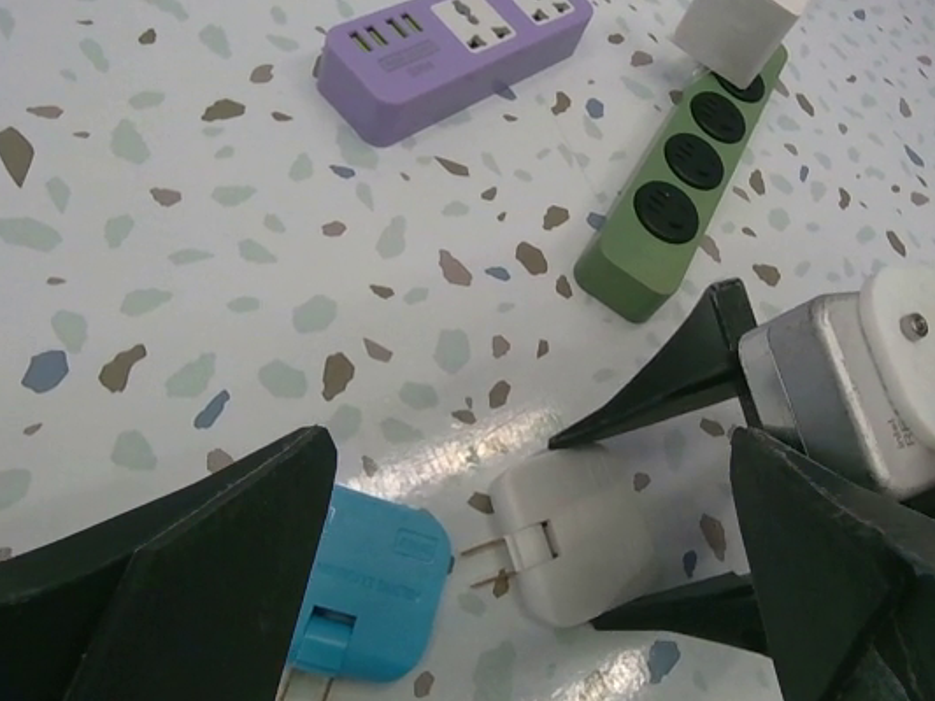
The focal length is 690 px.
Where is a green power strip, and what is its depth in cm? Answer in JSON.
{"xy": [632, 269], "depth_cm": 31.9}
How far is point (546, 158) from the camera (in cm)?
36.6
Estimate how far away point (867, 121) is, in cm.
51.5
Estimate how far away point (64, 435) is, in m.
0.225
